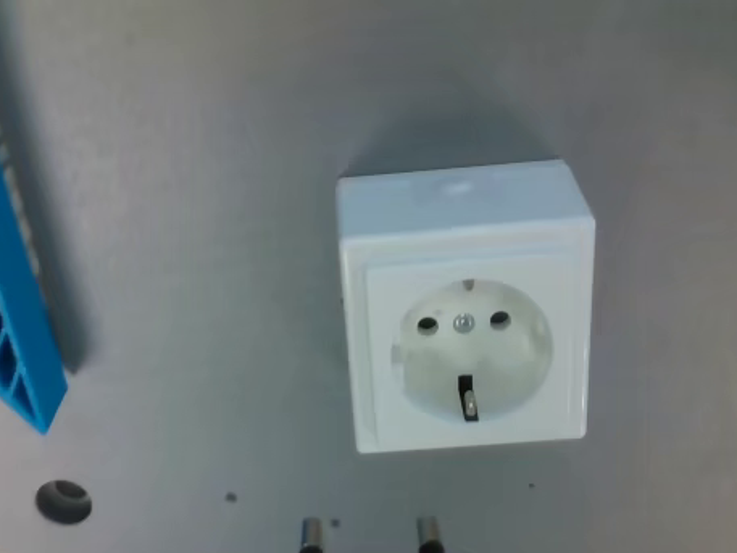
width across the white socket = 6 cm
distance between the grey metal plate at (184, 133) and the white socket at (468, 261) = 9 cm
